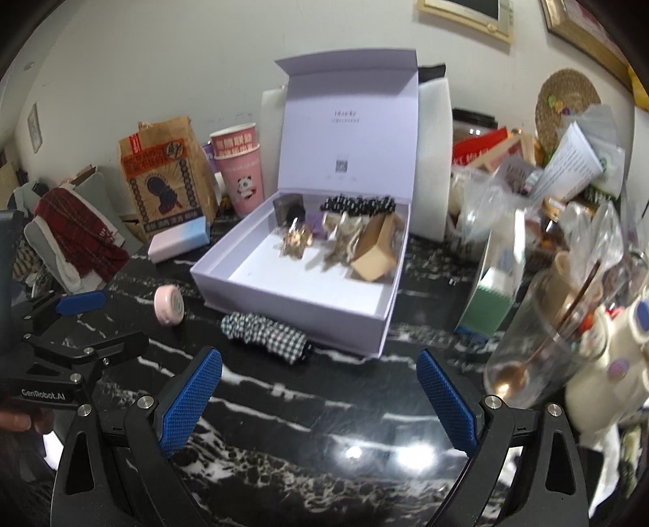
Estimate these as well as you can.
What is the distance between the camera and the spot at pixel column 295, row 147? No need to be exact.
About 38 centimeters.
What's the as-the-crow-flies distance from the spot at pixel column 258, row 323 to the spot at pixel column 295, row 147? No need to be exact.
About 30 centimeters.
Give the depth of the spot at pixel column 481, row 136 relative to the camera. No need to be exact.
About 26 centimeters.
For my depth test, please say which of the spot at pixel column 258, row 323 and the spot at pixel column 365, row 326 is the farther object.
The spot at pixel column 258, row 323.
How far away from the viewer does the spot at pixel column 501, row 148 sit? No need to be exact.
About 24 centimeters.
